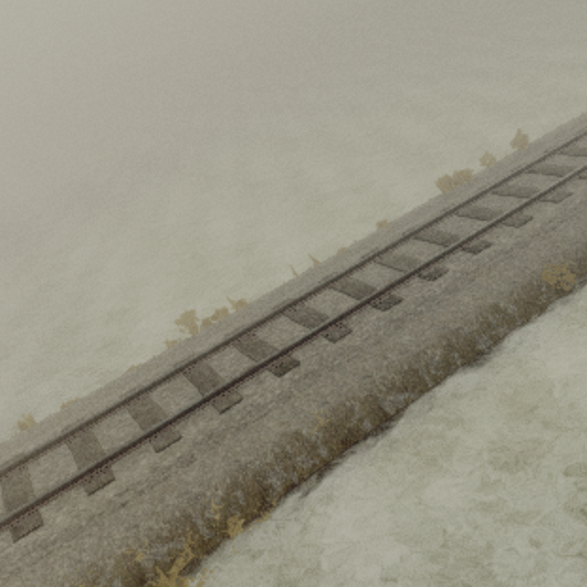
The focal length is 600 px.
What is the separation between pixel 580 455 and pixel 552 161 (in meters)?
10.1

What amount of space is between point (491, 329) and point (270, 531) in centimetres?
593

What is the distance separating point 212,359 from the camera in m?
13.9

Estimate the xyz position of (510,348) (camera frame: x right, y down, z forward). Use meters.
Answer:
(4.22, 1.00, 12.98)

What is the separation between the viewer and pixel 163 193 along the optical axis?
31859 mm

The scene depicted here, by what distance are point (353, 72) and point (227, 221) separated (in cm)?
2720

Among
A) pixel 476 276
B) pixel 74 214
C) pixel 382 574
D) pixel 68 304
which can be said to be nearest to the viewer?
pixel 382 574

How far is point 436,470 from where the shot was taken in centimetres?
1117

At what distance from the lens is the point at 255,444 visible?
37.0ft

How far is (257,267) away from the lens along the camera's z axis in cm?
2068

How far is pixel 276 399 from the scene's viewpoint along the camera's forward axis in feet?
39.7

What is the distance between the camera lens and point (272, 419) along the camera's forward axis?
1172 cm

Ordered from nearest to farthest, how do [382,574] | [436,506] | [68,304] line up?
[382,574]
[436,506]
[68,304]

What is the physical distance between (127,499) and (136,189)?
25968 mm

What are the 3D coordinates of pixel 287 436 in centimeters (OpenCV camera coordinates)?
(-19, 250, 1126)

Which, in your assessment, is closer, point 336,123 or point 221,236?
point 221,236

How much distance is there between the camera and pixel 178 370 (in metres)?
13.5

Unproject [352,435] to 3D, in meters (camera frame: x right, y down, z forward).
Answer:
(0.96, 2.48, 11.53)

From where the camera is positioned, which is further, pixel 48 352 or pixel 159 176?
pixel 159 176

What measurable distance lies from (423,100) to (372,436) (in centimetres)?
2649

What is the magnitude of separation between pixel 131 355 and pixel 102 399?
3491 millimetres

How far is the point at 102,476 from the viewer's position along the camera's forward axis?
11.2 m
